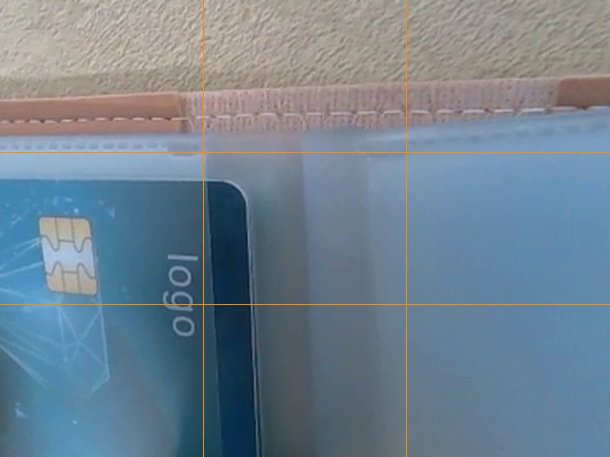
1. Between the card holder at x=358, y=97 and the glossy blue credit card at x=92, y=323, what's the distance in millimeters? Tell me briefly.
Close to 47 mm.
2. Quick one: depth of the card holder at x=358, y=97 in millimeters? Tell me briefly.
Around 82 mm.
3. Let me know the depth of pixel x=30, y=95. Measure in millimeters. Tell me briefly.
Depth: 97 mm.
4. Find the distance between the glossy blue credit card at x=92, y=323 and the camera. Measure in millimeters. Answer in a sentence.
I'd estimate 90 mm.
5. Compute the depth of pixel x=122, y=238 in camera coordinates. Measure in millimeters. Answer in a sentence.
Its depth is about 85 mm.
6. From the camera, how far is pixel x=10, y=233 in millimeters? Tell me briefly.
Depth: 89 mm.
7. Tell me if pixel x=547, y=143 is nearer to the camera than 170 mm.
yes
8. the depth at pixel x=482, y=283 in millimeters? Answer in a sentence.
It's roughly 78 mm from the lens.
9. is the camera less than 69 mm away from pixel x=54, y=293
no
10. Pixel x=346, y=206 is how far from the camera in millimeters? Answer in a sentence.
The depth is 80 mm.
